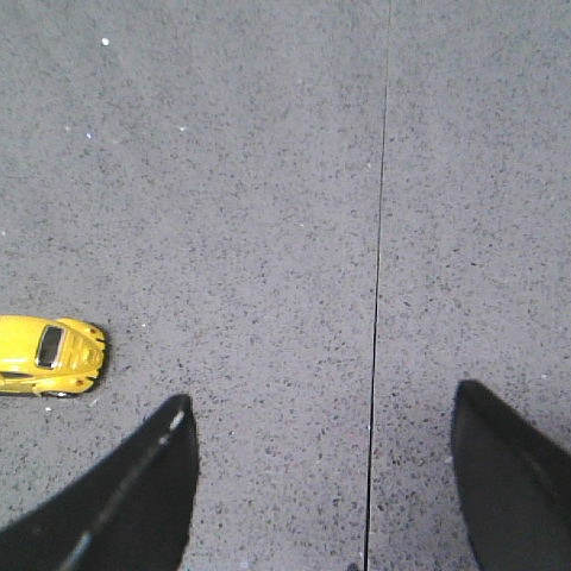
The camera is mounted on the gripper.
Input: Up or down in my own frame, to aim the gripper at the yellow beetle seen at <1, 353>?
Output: In the gripper's frame, the vertical direction toward the yellow beetle seen at <1, 353> is down.
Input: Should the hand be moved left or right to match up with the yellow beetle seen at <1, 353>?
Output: From the hand's current position, the yellow beetle seen at <1, 353> is to the left.
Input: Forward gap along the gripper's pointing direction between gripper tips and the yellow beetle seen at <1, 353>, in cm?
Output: The forward distance from the fingertips along the tool axis to the yellow beetle seen at <1, 353> is 20.0 cm.
